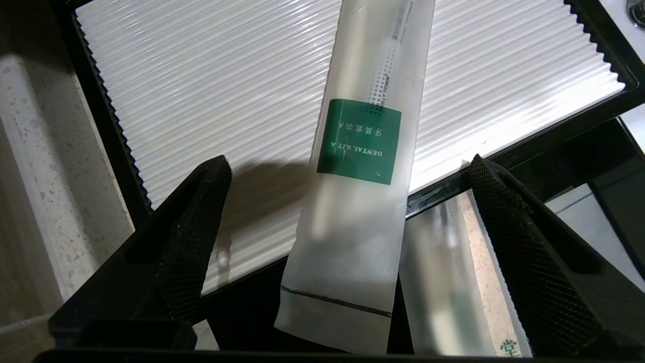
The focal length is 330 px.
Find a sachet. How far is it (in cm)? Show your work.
Position in the image: (360, 140)
Opposite edges: (310, 163), (409, 179)
Size in pixels = √((409 − 310)² + (179 − 163)²) = 100 px
Actual size ≈ 3.7 cm
Distance = focal length × actual size / size in pixels = 330 × 3.7 / 100 = 12.2 cm
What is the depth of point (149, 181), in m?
0.14
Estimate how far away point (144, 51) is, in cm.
14.2
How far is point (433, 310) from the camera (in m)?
0.17
